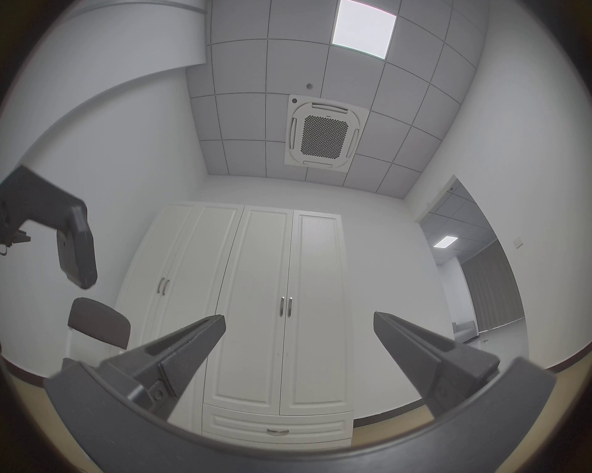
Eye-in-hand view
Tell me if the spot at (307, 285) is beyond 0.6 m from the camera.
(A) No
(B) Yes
(B) Yes
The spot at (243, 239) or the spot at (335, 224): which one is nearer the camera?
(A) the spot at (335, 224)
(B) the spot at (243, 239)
(B) the spot at (243, 239)
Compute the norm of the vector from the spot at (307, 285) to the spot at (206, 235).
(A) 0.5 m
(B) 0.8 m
(B) 0.8 m
